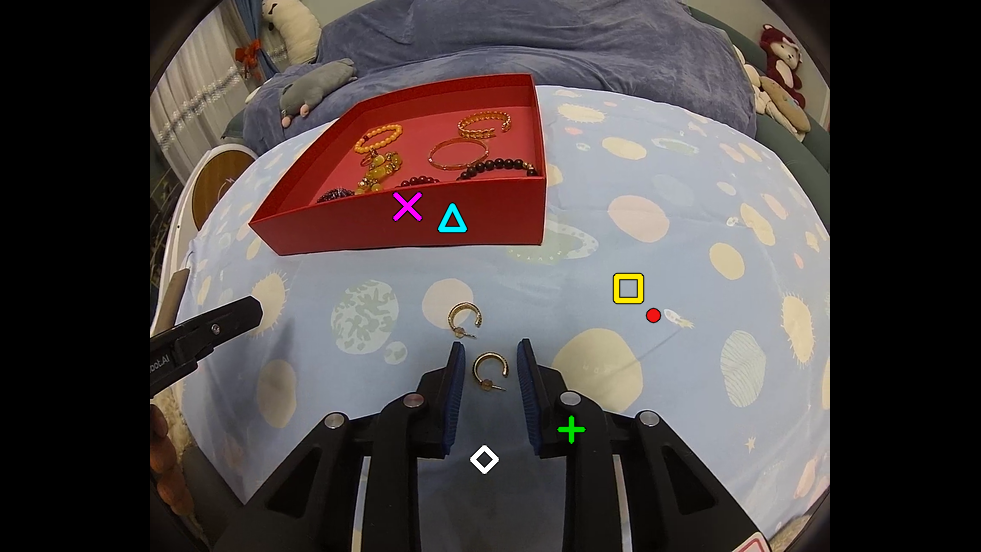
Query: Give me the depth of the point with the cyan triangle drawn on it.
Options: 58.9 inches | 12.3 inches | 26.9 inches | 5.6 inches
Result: 5.6 inches
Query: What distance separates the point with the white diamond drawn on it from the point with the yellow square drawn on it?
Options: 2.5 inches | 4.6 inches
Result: 4.6 inches
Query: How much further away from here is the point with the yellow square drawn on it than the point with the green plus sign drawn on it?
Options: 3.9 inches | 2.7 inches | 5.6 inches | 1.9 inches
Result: 2.7 inches
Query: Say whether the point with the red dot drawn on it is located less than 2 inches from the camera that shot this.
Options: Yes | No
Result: No
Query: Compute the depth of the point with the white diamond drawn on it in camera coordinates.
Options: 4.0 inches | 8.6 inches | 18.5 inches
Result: 4.0 inches
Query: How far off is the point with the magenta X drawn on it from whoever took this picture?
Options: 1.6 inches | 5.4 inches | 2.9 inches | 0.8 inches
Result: 5.4 inches
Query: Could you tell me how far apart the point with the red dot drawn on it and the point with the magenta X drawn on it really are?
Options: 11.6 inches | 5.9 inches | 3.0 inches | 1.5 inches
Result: 5.9 inches
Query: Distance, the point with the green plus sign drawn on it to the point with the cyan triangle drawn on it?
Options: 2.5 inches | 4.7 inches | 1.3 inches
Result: 4.7 inches
